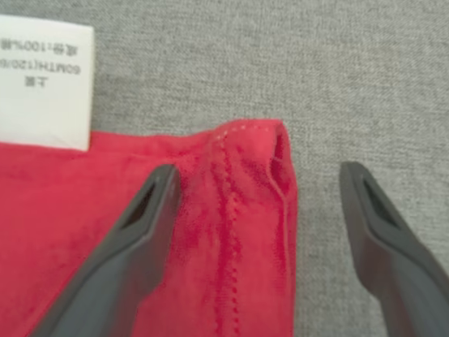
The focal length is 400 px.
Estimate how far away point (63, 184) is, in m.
0.105
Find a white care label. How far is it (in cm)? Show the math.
Position in the image: (36, 92)
Endpoints: (33, 144), (41, 20)
Span in the image = √((41 - 33)² + (144 - 20)²) = 124 px
Real span ≈ 3.2 cm
Depth = focal length × real span / span in the image = 400 × 3.2 / 124 = 10.3 cm
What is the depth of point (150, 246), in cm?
8.4
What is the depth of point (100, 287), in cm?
7.0
